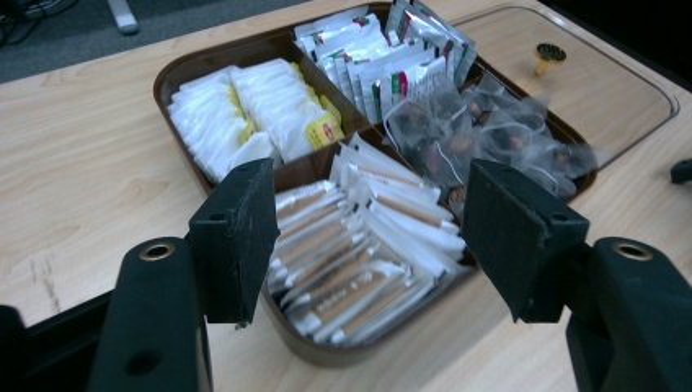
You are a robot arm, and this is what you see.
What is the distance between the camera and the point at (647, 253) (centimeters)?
6.9 cm from the camera.

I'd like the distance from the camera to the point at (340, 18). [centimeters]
It's roughly 32.9 cm from the lens.

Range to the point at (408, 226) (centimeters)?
I'd estimate 22.0 cm.

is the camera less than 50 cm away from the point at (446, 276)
yes

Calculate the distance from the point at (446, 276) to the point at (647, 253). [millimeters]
Estimated: 139 mm.

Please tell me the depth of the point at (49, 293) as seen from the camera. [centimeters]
Estimated at 22.9 cm.

